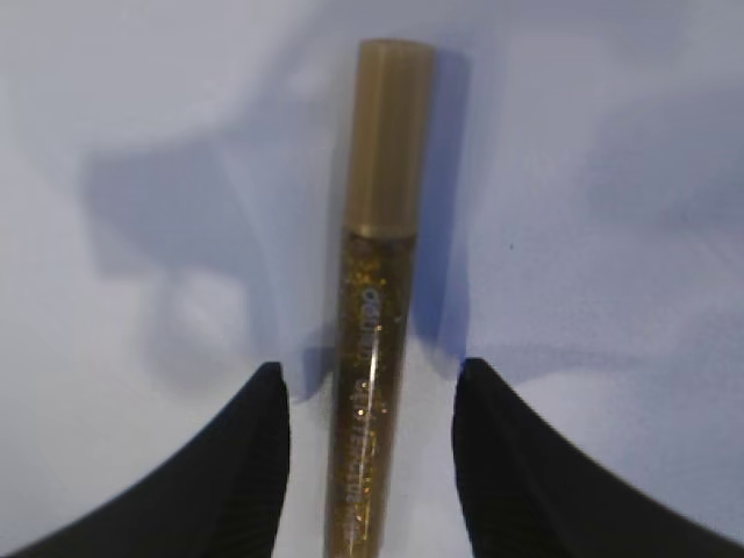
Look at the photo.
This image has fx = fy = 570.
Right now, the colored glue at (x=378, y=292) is 2 cm from the gripper tips.
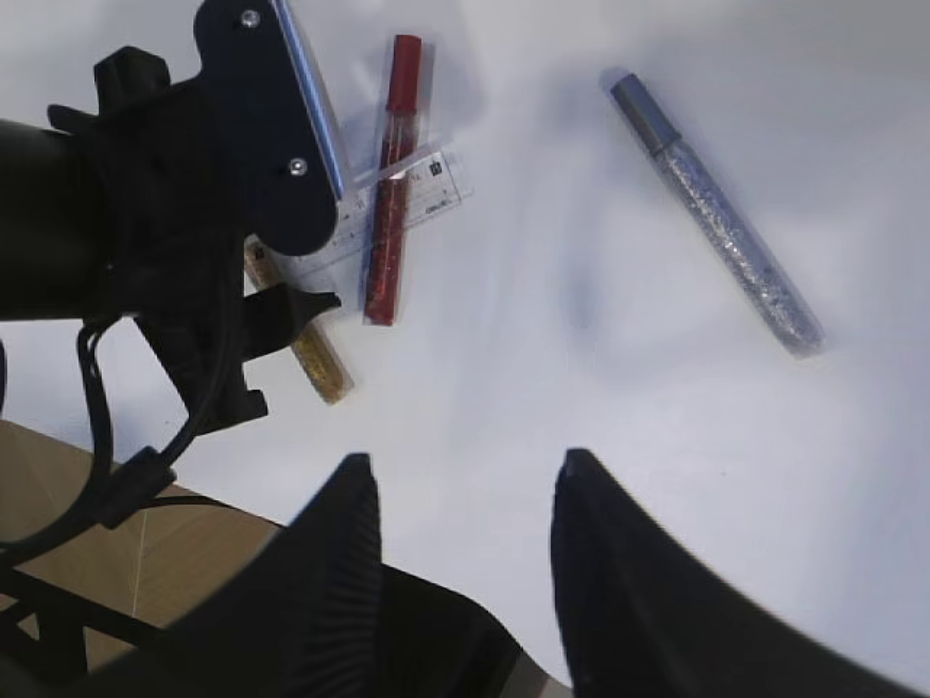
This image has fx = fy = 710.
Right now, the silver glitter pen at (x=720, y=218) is 20 cm from the gripper tips.
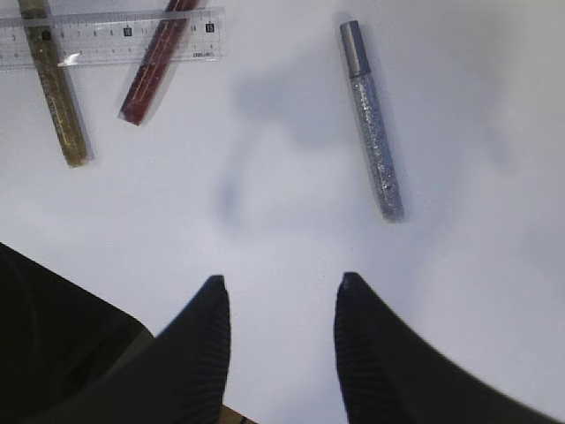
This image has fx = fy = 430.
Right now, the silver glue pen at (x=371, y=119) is 18 cm from the gripper tips.
